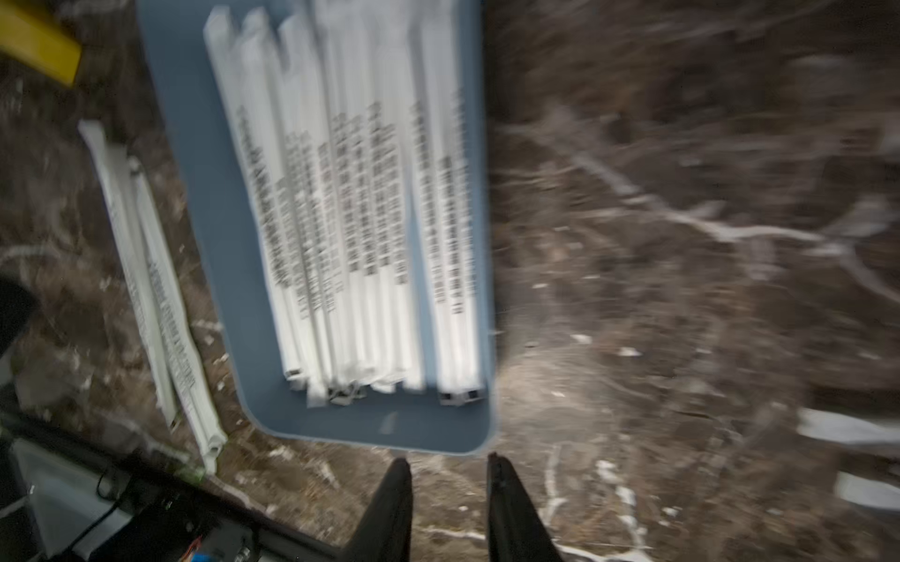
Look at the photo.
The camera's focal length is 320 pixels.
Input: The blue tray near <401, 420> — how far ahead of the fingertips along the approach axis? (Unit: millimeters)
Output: 99
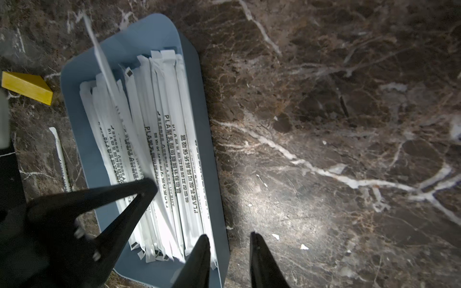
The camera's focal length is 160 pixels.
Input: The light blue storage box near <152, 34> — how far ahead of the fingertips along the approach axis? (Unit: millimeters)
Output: 121
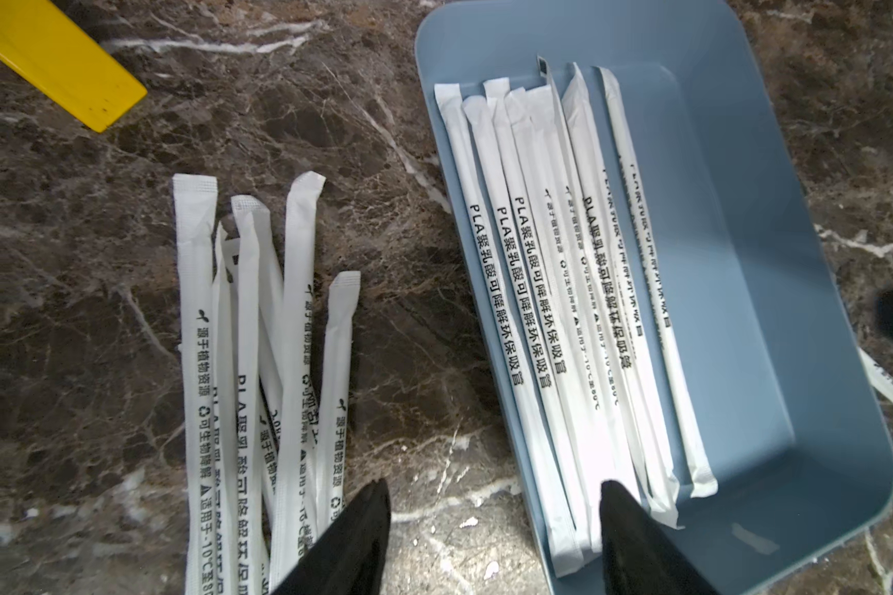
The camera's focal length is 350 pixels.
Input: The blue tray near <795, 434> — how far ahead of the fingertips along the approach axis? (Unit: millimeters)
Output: 87
